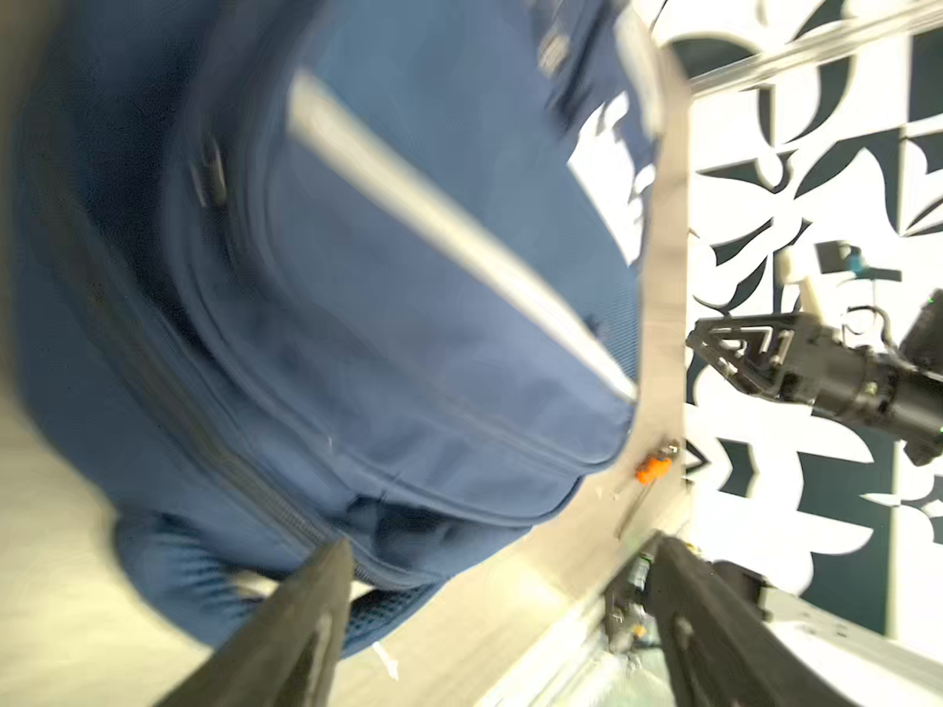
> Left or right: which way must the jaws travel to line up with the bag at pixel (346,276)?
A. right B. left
B
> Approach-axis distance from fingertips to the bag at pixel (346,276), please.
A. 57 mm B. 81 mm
A
